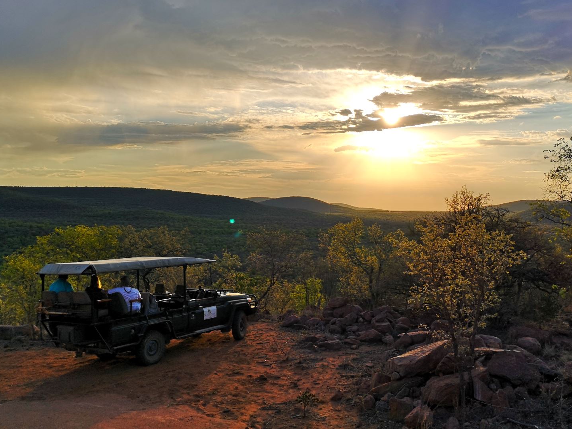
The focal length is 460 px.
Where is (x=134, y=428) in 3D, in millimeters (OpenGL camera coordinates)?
(-2319, -3291, -7293)

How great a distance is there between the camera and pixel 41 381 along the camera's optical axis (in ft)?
33.9

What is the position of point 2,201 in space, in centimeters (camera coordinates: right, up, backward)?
(-4696, 206, -8026)

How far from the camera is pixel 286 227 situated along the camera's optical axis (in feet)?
238

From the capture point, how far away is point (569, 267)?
14886 millimetres

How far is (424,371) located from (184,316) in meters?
6.24

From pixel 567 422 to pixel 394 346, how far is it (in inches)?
215

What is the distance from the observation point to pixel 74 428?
7.11 metres

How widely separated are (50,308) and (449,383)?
8.60 m

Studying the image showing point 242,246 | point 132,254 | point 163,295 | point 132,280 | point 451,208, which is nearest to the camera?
point 163,295

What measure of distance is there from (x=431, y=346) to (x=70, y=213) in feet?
245

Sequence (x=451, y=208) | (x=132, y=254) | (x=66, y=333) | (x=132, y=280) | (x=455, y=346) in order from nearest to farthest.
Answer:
(x=455, y=346) → (x=66, y=333) → (x=451, y=208) → (x=132, y=280) → (x=132, y=254)

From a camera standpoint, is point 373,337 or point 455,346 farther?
point 373,337

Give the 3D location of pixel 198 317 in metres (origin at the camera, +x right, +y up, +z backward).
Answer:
(-2.35, -2.78, -12.66)

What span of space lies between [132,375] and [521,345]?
922 cm

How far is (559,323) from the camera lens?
1405 cm

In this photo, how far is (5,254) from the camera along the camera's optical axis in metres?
45.3

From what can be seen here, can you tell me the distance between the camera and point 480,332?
14318 millimetres

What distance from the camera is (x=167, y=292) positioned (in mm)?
13451

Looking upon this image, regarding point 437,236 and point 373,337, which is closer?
point 437,236

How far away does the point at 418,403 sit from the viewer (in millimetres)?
8293

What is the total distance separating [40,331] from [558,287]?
53.3 feet

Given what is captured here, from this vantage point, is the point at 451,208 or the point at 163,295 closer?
the point at 163,295
